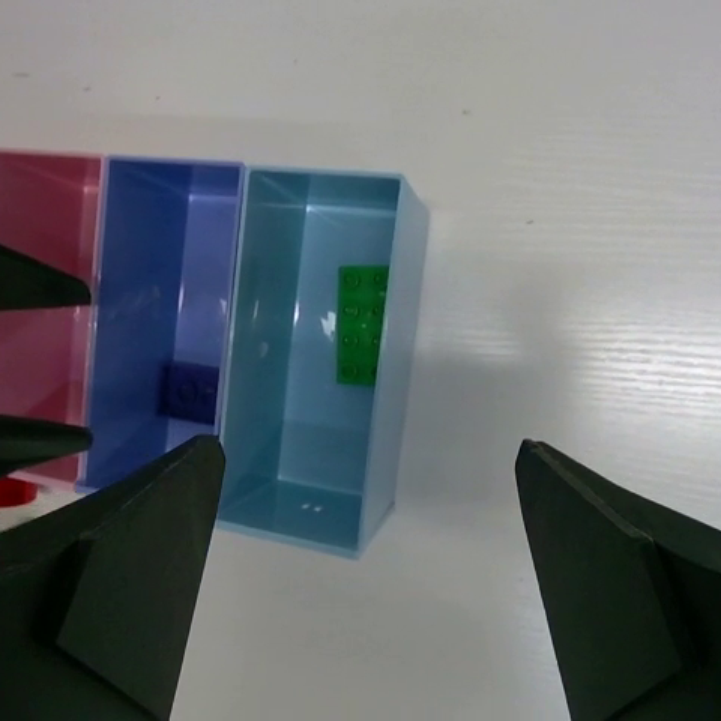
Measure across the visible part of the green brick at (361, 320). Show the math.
Actual size ~ 6.2 cm
Edges: (360, 383), (363, 266)
Size in pixels = sqrt((363 - 360)**2 + (383 - 266)**2) = 117 px
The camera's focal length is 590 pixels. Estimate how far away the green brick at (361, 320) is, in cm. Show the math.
Distance = focal length * actual size / size in pixels = 590 * 6.2 / 117 = 31.3 cm
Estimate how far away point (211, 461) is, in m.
0.140
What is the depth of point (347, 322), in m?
0.315
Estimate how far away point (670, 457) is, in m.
0.291
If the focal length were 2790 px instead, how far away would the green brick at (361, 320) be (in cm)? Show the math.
Distance = focal length * actual size / size in pixels = 2790 * 6.2 / 117 = 147.8 cm
